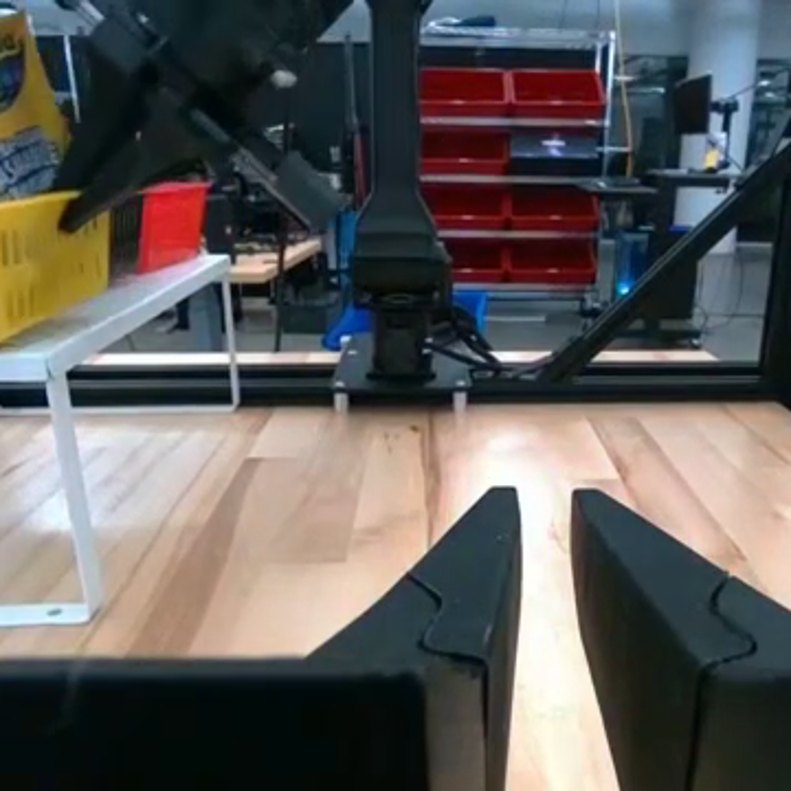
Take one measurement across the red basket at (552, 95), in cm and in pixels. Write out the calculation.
Physical size ≈ 45.4 cm
Opposite edges: (513, 94), (603, 94)
Size in pixels = 603 - 513 = 90 px
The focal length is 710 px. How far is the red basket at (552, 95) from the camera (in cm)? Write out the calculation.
Depth = focal length * physical size / size in pixels = 710 * 45.4 / 90 = 358.2 cm
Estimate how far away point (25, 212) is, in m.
0.306
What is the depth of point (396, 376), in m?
0.655
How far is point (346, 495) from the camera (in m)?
0.485
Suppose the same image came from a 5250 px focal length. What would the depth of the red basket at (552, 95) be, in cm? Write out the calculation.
Depth = focal length * physical size / size in pixels = 5250 * 45.4 / 90 = 2648.3 cm
